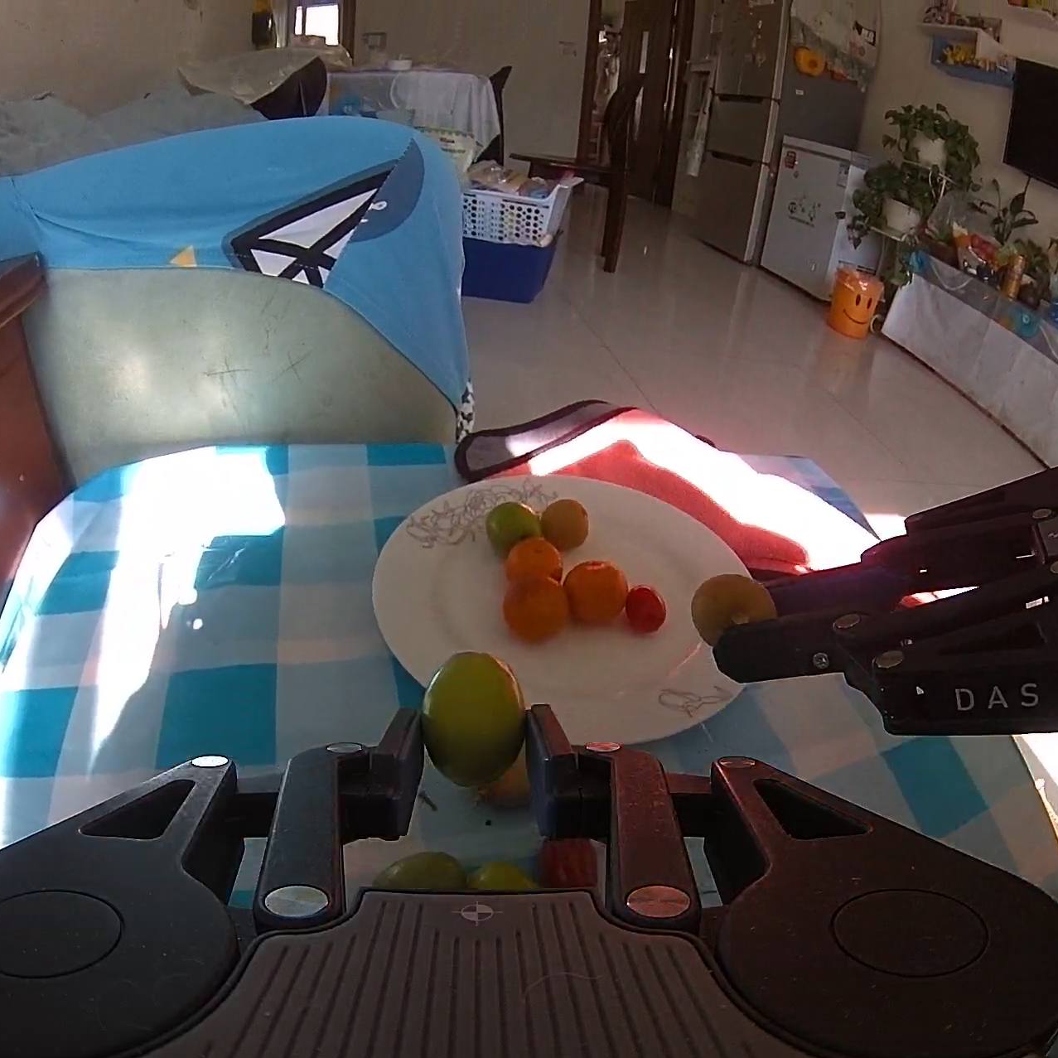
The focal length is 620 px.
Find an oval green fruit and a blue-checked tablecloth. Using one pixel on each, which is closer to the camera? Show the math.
Oval green fruit: pixel (473, 717), depth ≈ 13.6 cm
Blue-checked tablecloth: pixel (162, 662), depth ≈ 27.9 cm
Compare the depths: 13.6 < 27.9
Closer to the camera: oval green fruit
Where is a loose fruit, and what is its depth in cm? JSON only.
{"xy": [423, 871], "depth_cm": 19.2}
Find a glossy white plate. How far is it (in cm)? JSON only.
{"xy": [444, 597], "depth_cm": 31.6}
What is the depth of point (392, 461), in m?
0.426
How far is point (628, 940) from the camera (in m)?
0.054
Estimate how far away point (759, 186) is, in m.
2.357
